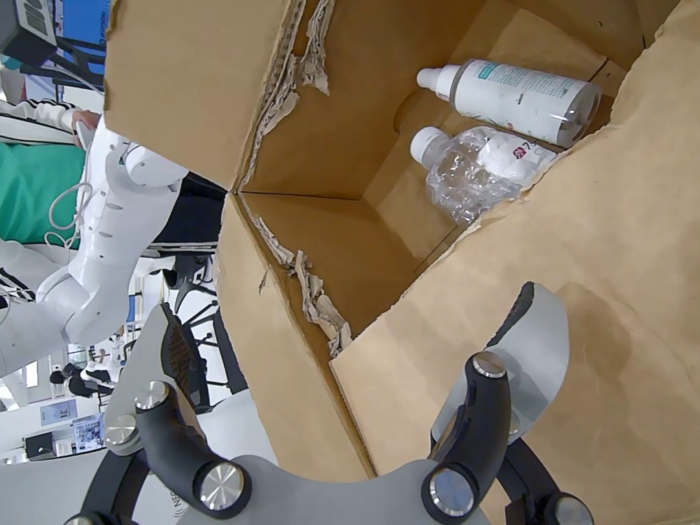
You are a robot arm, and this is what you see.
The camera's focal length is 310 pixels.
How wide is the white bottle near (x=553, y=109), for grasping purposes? My estimate is 3.9 cm.
